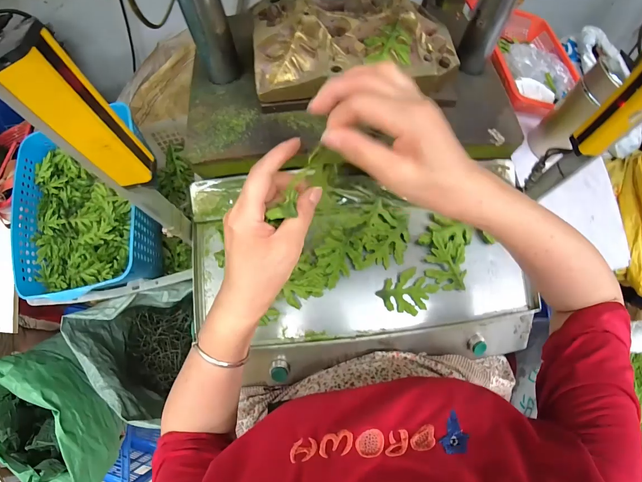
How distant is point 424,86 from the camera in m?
0.412

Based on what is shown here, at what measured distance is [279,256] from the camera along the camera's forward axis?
0.258 metres

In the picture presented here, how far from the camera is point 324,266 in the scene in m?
0.464

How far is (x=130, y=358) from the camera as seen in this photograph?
752 millimetres

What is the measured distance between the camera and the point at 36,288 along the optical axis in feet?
1.631

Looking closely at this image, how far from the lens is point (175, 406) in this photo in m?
0.298

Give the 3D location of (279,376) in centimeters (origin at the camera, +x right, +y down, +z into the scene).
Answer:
(-5.5, 18.6, 44.5)

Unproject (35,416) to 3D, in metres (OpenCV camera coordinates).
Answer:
(-0.645, 0.397, 0.503)

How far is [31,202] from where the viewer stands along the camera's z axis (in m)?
0.527

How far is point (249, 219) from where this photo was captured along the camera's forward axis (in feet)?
0.807

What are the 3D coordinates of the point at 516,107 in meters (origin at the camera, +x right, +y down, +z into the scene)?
(0.360, -0.244, 0.521)

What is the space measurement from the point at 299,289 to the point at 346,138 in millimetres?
273

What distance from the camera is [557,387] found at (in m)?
0.218

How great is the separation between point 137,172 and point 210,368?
18.8cm
